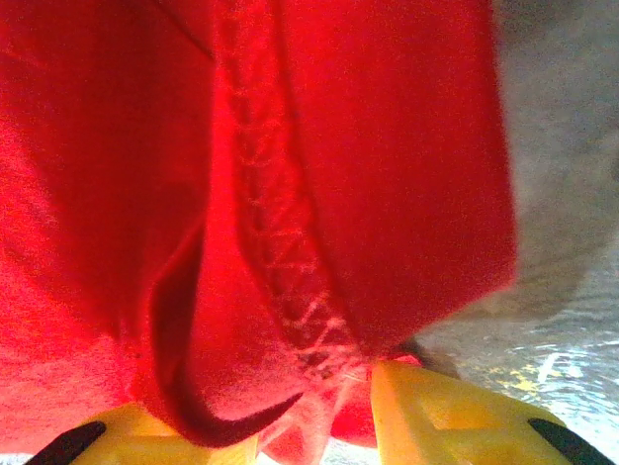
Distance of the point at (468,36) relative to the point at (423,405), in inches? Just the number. 2.4
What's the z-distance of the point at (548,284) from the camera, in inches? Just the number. 2.2
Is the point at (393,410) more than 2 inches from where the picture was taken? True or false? true
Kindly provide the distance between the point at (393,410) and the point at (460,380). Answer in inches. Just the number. 0.6
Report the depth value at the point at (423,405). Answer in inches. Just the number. 2.7
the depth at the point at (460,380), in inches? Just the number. 3.1
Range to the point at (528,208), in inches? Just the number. 1.9
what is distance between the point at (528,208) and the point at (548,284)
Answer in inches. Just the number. 0.5
